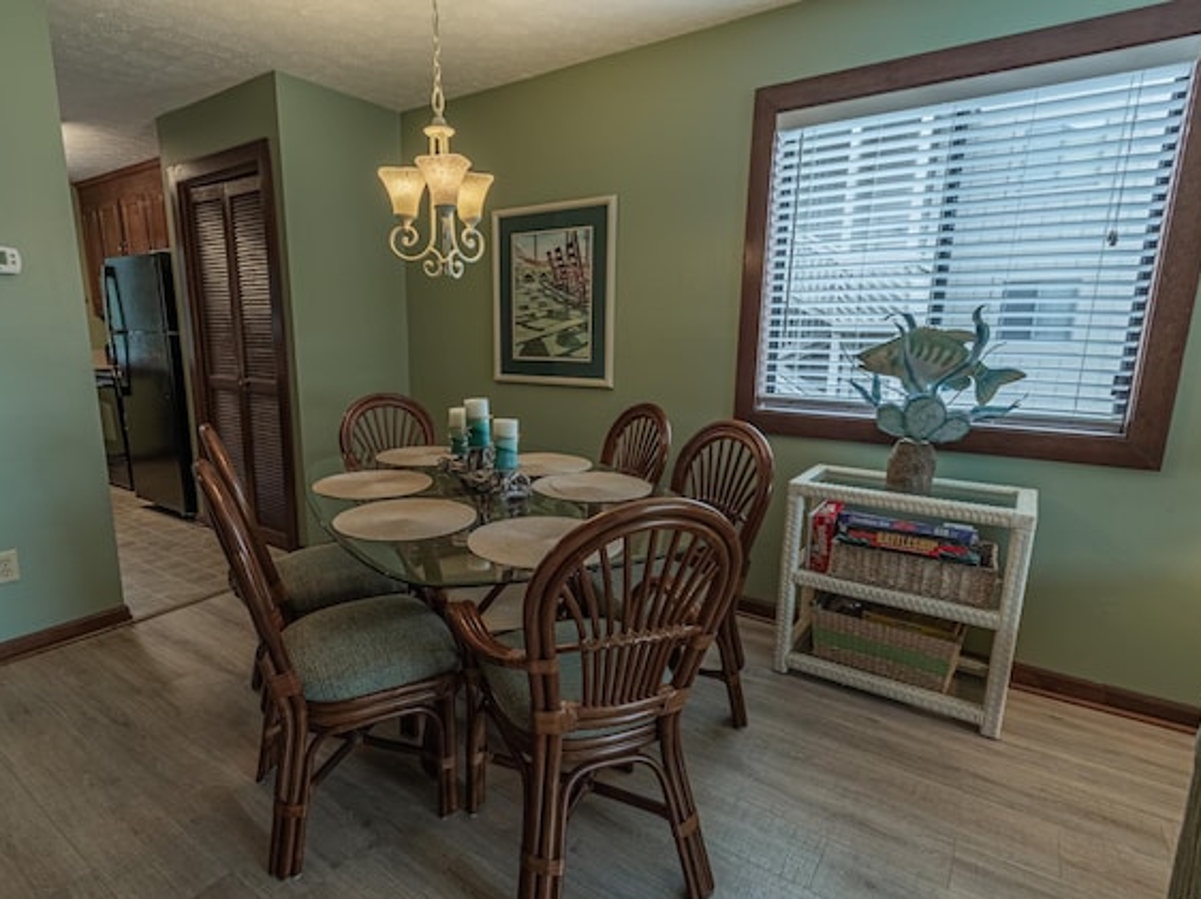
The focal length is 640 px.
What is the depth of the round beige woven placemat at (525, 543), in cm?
152.5
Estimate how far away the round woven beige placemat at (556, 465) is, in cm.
229.6
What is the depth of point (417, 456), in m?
2.413
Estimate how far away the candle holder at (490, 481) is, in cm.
195.0
